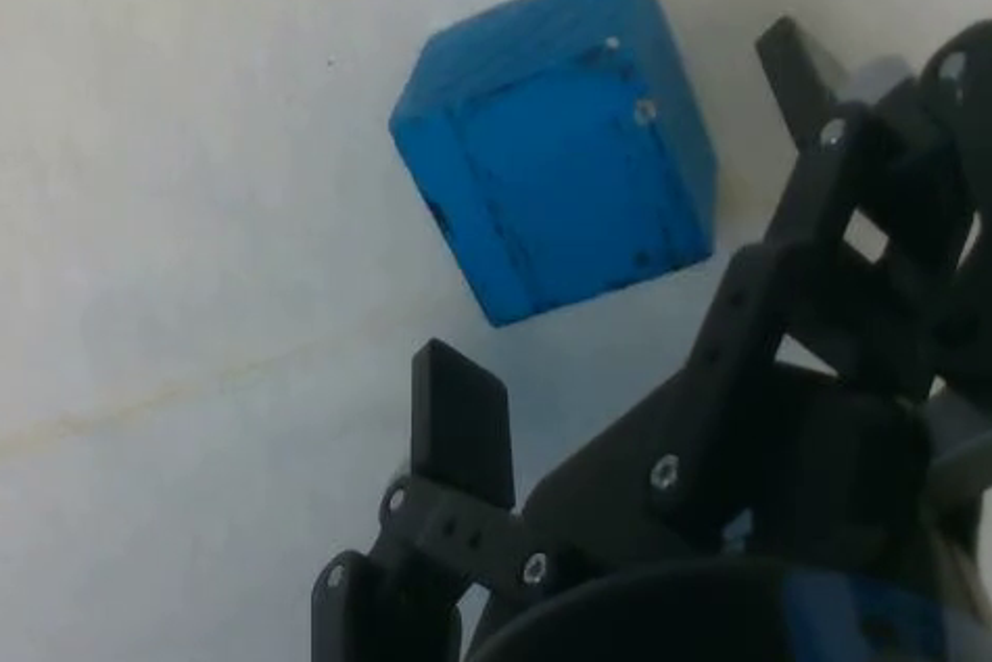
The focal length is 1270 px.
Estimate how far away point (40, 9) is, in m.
0.292
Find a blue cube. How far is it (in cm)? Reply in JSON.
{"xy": [556, 168], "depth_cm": 23.9}
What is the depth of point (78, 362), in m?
0.353
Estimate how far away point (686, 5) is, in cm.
26.7
